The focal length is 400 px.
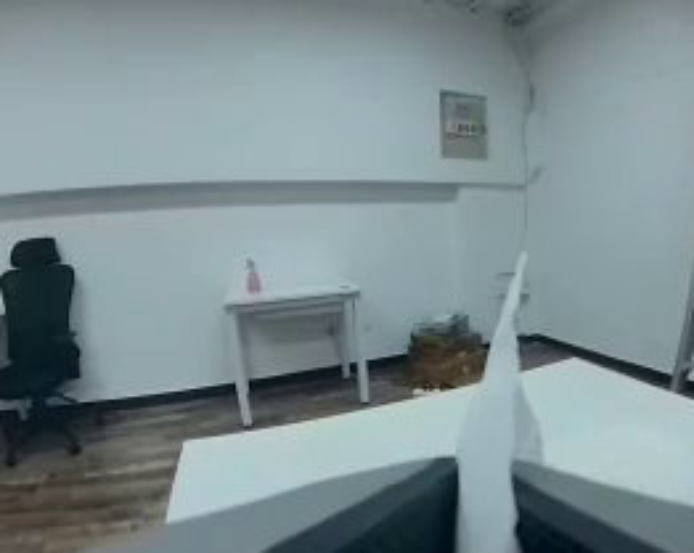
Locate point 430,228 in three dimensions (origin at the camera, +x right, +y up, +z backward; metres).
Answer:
(0.602, 0.354, -2.873)

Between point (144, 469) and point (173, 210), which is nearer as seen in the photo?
point (144, 469)

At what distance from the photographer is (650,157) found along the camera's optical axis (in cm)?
184.7

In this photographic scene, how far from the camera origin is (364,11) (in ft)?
8.252

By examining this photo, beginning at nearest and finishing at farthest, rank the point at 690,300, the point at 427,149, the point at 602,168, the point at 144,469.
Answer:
1. the point at 690,300
2. the point at 144,469
3. the point at 602,168
4. the point at 427,149

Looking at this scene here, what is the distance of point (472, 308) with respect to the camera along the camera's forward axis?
299.3 centimetres

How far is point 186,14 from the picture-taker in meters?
2.270

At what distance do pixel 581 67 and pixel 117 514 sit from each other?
11.950 ft

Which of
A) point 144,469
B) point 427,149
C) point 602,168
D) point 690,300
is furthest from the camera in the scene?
point 427,149

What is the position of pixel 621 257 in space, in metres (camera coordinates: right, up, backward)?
(1.724, 0.118, -2.128)

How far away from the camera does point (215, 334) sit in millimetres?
2613

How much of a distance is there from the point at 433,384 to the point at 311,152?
170.0 cm

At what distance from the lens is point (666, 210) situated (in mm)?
1785

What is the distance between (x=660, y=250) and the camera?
1.841 metres

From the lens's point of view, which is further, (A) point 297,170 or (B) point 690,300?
(A) point 297,170

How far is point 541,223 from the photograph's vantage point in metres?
2.846

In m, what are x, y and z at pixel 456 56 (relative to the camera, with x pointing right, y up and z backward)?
(0.762, 1.686, -2.710)

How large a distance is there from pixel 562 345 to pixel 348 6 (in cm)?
296.9

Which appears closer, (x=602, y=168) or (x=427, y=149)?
(x=602, y=168)

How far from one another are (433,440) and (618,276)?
2.249 metres

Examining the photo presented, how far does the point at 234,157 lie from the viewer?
2463mm

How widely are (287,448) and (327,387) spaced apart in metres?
2.083

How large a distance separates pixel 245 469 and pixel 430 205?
8.301 feet
